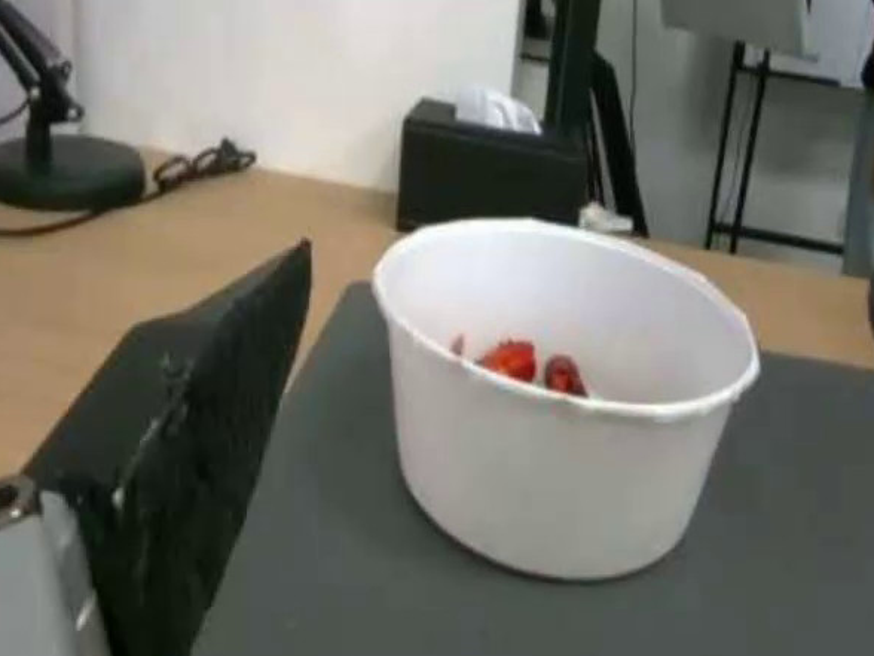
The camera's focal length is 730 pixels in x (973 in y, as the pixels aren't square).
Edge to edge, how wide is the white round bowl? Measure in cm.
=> 18.8 centimetres
